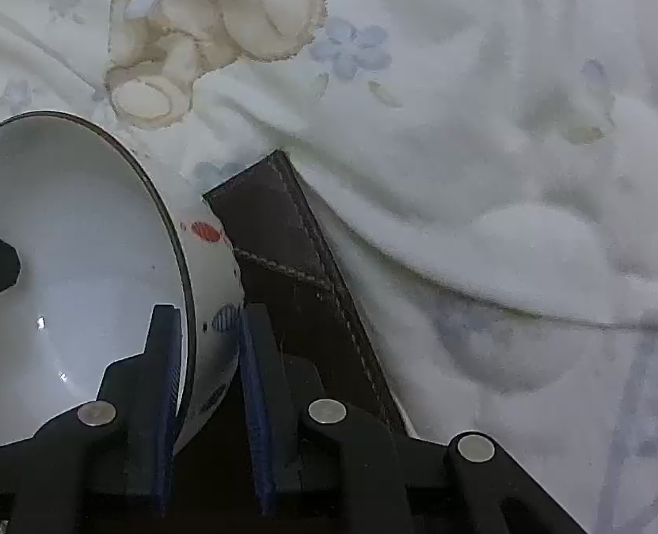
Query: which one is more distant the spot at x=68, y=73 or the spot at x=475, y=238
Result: the spot at x=68, y=73
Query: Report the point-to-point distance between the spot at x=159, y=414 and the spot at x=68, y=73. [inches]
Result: about 6.7 inches
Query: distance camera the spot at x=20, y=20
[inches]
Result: about 7.2 inches
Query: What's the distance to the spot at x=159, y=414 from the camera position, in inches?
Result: about 3.2 inches
